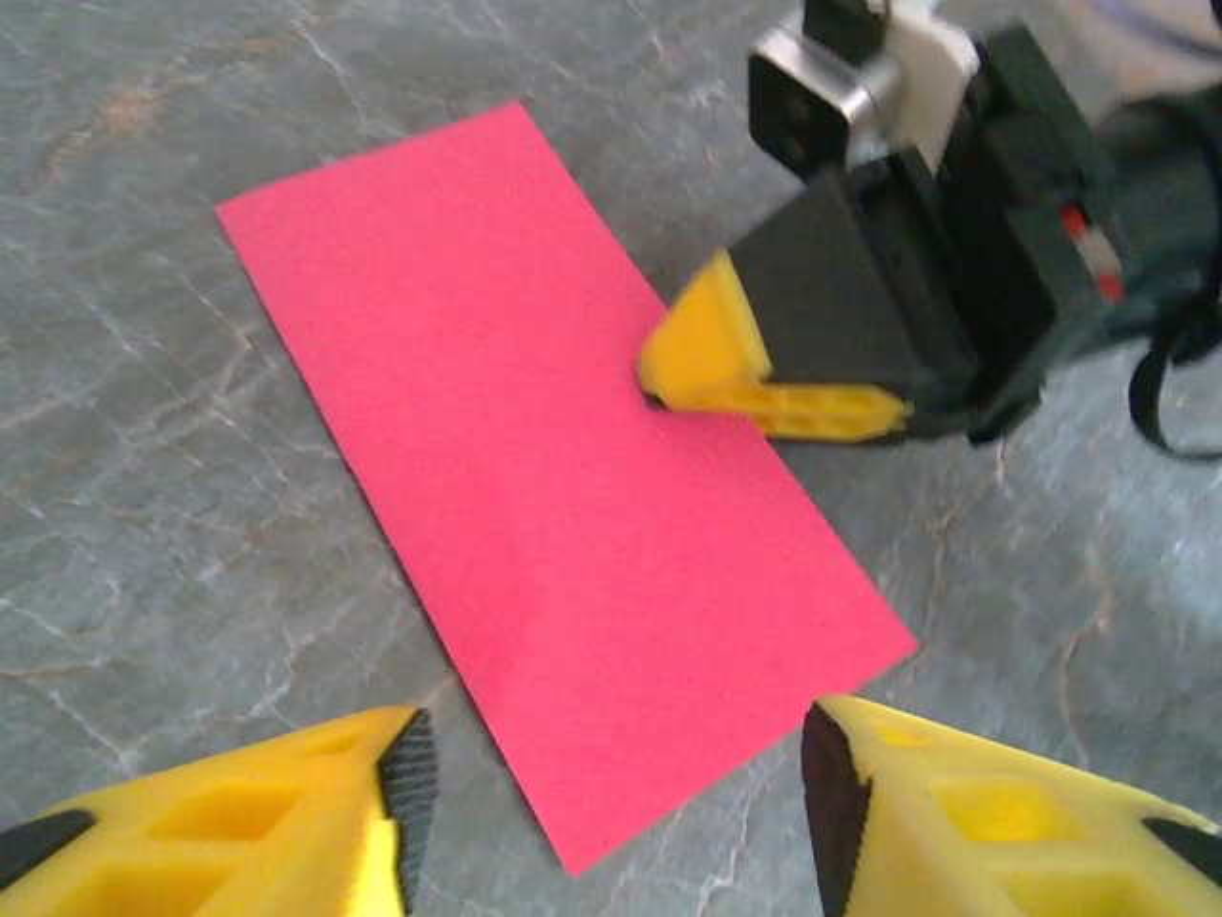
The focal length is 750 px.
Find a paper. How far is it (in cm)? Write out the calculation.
Pixel: (642, 600)
Endpoints: (346, 160), (744, 761)
Size in the image = sqrt((744 - 346)^2 + (761 - 160)^2) = 721 px
Real size ≈ 20.2 cm
Distance = focal length * real size / size in the image = 750 * 20.2 / 721 = 21.0 cm
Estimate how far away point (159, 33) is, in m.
0.212
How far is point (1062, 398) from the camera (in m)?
0.324
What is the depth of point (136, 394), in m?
0.173
